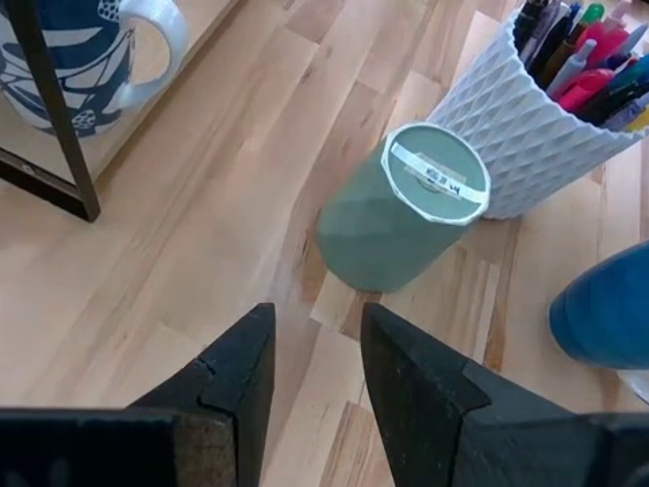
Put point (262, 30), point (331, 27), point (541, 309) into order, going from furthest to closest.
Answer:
point (331, 27)
point (262, 30)
point (541, 309)

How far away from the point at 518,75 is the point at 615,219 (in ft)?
0.784

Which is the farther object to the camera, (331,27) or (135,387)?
(331,27)

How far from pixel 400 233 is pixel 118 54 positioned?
17.8 cm

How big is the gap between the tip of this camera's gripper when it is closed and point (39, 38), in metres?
0.142

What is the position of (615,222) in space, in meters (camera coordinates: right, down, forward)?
(0.278, -0.020, 0.444)

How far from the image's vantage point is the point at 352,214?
0.279 meters

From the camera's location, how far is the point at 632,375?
1.115ft

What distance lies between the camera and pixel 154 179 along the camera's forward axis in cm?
30.8

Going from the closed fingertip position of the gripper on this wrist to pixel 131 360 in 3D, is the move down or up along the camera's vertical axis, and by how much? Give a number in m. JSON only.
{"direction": "down", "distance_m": 0.051}

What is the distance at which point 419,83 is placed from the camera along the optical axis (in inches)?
17.25

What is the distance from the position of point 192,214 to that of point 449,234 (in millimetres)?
173

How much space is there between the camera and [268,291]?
0.302 meters

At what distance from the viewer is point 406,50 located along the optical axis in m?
0.452

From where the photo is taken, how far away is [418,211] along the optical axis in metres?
0.243

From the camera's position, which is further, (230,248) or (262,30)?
(262,30)

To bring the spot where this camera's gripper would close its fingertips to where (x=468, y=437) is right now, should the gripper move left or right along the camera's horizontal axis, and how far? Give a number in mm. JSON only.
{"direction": "right", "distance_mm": 19}

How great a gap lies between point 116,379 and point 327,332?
0.455 feet

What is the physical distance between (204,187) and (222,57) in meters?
0.132

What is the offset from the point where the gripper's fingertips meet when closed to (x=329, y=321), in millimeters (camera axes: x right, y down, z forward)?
(3, 34, 198)

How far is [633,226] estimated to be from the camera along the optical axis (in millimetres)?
449

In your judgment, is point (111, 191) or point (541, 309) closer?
point (111, 191)

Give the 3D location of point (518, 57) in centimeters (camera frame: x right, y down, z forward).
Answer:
(12.2, -11.7, 28.8)

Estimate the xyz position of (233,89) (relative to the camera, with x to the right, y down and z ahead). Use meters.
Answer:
(-0.077, -0.129, 0.363)

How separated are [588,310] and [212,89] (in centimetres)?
33.1

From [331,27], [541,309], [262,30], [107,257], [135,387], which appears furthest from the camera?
[331,27]

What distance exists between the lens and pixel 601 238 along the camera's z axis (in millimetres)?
428
